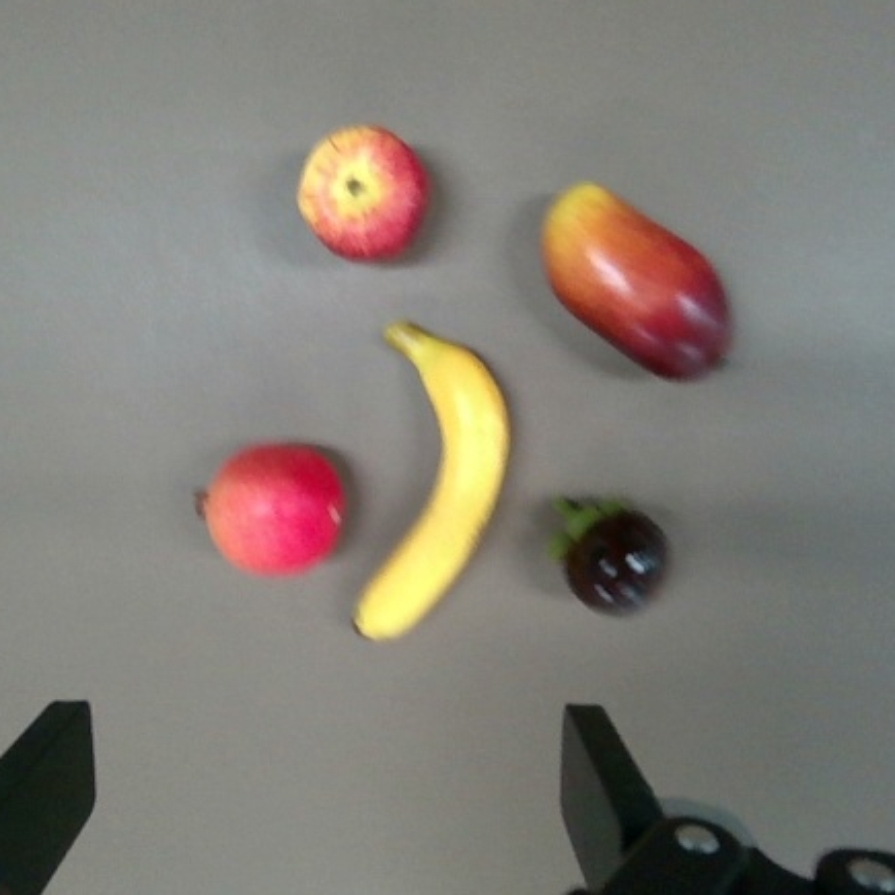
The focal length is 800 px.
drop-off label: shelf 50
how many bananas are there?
just one
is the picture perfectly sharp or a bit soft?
a bit soft and blurry
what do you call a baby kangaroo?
a baby kangaroo is called a joey.
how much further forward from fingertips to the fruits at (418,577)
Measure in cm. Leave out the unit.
30.1
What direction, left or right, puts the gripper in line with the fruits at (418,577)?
right
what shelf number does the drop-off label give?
the label says shelf 50.
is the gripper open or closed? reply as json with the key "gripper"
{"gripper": "open"}
